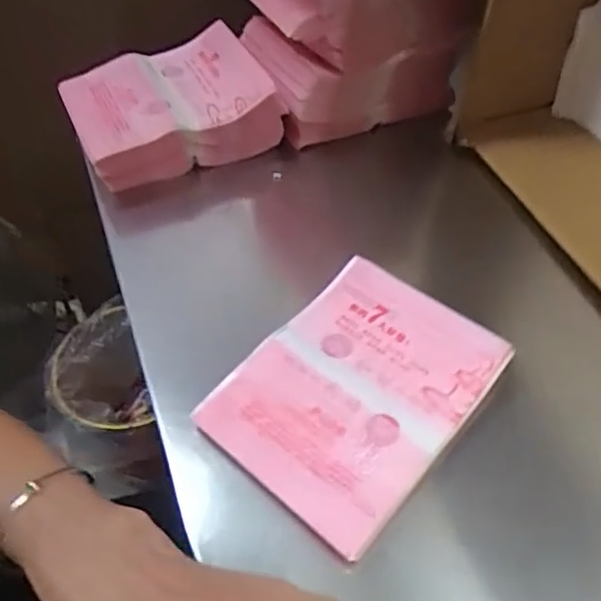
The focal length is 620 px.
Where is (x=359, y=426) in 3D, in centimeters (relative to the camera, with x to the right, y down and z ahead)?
(3.5, 7.3, 36.1)

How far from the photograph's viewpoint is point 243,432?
0.365 metres

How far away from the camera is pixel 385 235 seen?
1.913 feet

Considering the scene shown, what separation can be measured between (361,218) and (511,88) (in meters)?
0.249

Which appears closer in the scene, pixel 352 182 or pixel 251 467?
pixel 251 467

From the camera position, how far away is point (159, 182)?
1.697ft

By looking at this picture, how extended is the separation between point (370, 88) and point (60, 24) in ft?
1.531

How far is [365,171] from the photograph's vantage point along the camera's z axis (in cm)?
56.0

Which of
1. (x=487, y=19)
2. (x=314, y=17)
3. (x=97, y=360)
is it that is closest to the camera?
(x=314, y=17)

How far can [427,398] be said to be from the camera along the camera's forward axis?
1.257 ft

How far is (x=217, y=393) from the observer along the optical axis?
1.243 feet

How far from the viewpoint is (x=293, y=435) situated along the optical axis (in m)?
0.363

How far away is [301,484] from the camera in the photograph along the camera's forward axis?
0.347 metres

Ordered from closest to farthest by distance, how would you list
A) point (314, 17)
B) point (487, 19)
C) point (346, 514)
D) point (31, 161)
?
point (346, 514) < point (314, 17) < point (487, 19) < point (31, 161)

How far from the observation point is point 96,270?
98.8cm

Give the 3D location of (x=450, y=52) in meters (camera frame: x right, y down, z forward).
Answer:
(0.128, -0.211, 0.523)

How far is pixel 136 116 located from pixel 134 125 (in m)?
0.010

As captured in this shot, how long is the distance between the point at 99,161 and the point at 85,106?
0.081 metres

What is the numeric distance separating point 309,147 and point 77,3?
0.408 m

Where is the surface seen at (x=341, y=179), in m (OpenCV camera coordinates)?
(0.038, -0.110, 0.564)

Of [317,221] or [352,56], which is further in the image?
[317,221]

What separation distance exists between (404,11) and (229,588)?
429 millimetres

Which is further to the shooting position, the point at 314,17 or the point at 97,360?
the point at 97,360
